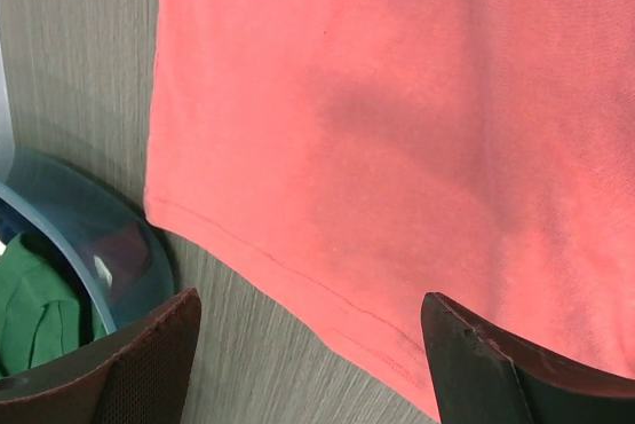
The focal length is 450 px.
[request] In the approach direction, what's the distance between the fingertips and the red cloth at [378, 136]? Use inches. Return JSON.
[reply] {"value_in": 3.4}
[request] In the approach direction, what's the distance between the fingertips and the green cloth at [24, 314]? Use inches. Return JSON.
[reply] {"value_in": 2.9}
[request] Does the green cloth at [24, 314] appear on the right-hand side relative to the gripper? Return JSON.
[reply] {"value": false}
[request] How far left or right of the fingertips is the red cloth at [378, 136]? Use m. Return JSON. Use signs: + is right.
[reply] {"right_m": 0.028}
